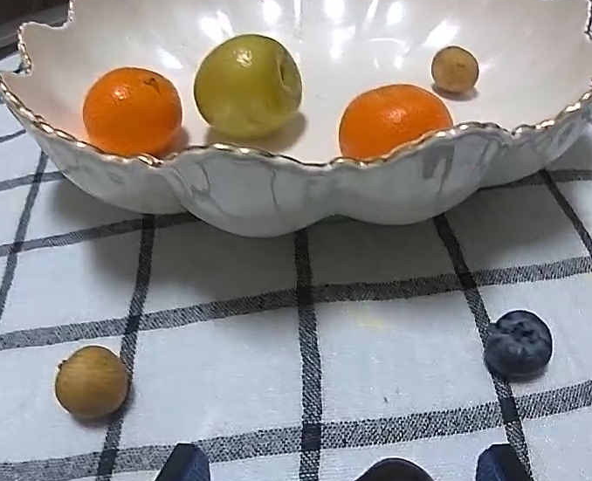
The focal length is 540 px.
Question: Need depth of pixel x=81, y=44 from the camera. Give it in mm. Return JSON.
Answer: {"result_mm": 266}

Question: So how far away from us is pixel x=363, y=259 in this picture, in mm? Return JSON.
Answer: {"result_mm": 198}

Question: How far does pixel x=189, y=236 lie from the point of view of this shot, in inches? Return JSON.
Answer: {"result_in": 8}

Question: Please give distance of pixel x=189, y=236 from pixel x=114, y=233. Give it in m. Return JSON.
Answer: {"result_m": 0.03}

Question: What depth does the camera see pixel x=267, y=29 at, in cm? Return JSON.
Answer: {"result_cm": 33}

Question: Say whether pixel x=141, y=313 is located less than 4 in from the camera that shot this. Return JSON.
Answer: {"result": false}

